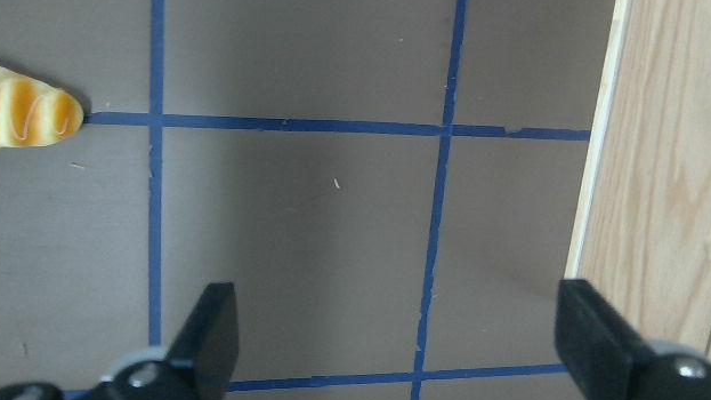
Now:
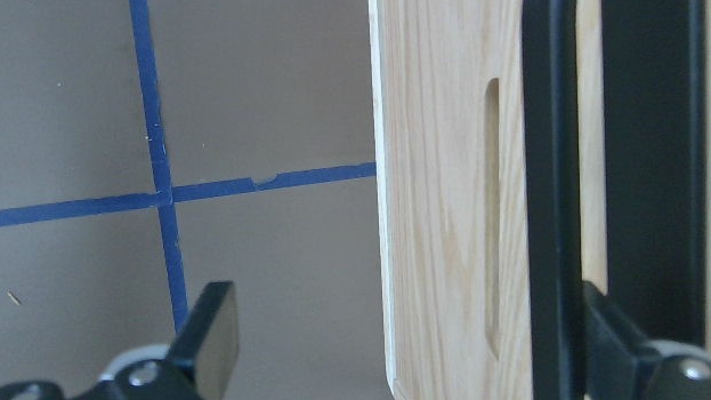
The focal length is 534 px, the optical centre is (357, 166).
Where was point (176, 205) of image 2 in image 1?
[452, 137]
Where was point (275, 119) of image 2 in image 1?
[531, 87]
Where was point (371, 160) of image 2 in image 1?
[588, 129]
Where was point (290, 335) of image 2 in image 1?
[504, 248]
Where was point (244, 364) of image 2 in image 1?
[469, 262]
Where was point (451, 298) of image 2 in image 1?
[668, 227]
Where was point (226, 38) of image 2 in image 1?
[512, 23]
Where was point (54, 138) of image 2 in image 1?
[388, 76]
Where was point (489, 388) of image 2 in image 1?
[700, 283]
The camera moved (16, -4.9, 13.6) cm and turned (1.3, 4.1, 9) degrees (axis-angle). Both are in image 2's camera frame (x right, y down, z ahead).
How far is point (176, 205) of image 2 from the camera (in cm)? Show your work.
Match in image 1: (452, 137)
Lens distortion: small
With the camera's turn undone = (452, 137) rotated by (-1.3, -4.1, -9) degrees = (408, 138)
Shift in x = 408 - 176 = 232 px
Pixels from centre = 408 - 357 = 51 px
Depth = (focal length * move right - pixels from centre * move ahead) / shift = (534 * 16 - 51 * 13.6) / 232 = (8544 - 693.6) / 232 = 7850.4 / 232 = 33.8 cm
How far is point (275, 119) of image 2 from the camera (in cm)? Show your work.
Match in image 1: (531, 87)
Lens distortion: small
With the camera's turn undone = (531, 87) rotated by (-1.3, -4.1, -9) degrees = (476, 78)
Shift in x = 476 - 275 = 201 px
Pixels from centre = 476 - 357 = 119 px
Depth = (focal length * move right - pixels from centre * move ahead) / shift = (534 * 16 - 119 * 13.6) / 201 = (8544 - 1618.4) / 201 = 6925.6 / 201 = 34.5 cm
